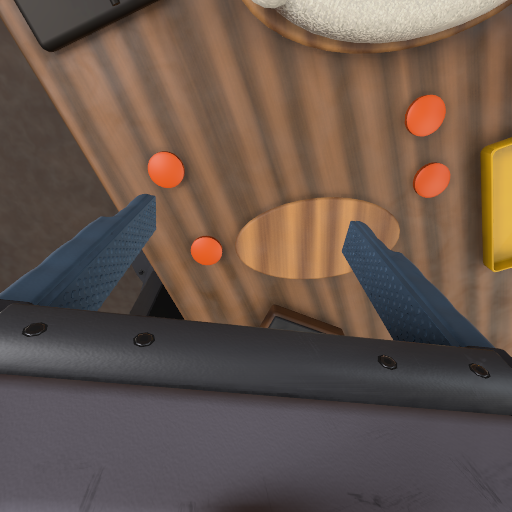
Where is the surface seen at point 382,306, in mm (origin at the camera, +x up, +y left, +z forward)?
(-25, -62, 151)

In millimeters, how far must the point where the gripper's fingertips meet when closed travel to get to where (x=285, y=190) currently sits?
205

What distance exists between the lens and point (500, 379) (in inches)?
2.96

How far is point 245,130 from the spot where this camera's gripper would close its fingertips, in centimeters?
20.2

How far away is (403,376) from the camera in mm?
72

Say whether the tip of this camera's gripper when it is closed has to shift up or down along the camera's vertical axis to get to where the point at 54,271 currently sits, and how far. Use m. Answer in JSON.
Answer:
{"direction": "down", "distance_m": 0.027}

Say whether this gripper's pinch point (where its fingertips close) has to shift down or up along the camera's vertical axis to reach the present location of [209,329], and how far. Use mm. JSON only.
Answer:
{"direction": "down", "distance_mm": 39}

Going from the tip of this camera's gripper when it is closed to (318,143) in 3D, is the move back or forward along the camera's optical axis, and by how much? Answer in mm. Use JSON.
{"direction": "forward", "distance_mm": 165}

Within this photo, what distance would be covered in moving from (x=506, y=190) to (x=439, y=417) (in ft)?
1.511

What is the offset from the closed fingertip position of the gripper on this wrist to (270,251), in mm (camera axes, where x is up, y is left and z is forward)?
(-15, -22, 223)

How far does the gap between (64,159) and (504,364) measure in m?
1.281

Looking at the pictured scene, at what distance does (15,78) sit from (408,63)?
3.787 feet

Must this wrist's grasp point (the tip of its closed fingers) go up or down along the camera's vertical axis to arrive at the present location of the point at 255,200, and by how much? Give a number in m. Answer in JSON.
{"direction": "up", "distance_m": 0.052}

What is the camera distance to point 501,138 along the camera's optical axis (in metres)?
0.373

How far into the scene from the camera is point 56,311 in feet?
0.246

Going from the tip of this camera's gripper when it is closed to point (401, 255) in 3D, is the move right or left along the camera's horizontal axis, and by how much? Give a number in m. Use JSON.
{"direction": "right", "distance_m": 0.080}

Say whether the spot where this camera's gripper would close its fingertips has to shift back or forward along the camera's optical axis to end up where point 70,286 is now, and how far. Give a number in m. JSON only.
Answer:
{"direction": "back", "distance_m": 0.103}

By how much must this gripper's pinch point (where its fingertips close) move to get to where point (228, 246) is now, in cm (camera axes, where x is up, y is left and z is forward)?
(-0.8, 3.7, 22.7)

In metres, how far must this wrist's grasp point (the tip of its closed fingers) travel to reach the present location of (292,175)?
0.205

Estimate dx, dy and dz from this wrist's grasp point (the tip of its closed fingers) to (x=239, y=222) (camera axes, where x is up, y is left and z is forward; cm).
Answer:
(2.5, 2.1, 21.1)
